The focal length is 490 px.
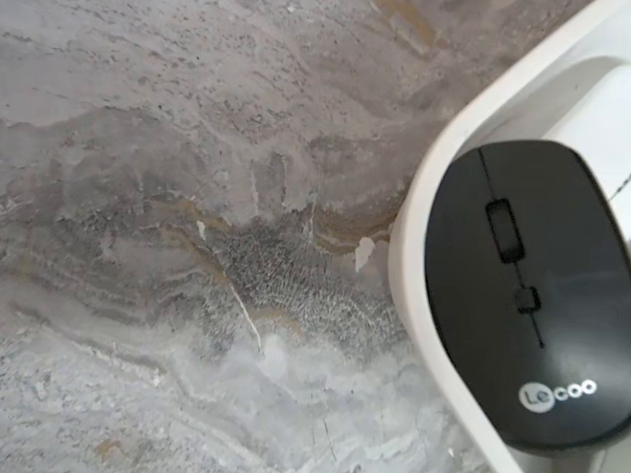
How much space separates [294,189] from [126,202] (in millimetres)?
61

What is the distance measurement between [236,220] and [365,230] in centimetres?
4.8

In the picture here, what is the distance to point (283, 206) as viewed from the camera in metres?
0.182

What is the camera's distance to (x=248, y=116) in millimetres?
182

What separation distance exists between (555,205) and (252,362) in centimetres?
11.2

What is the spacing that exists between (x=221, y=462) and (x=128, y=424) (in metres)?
0.035

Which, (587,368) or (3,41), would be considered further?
(3,41)

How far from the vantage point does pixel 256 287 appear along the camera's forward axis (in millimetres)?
180

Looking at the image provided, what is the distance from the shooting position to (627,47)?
17.1 centimetres

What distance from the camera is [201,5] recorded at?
18.3 centimetres

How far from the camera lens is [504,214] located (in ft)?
0.445

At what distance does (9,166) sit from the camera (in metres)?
0.175

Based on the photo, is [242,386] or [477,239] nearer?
[477,239]

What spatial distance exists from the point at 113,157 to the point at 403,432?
0.465 feet

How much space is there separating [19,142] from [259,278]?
0.096 m

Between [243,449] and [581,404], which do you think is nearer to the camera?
[581,404]

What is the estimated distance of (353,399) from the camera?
0.181 m

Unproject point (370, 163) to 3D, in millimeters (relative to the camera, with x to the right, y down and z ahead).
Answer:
(21, -26, 186)

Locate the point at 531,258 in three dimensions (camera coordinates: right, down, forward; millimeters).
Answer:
(59, 6, 134)

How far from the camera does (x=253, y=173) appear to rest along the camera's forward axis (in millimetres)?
182

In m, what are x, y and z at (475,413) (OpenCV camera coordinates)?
(0.040, 0.041, 0.122)
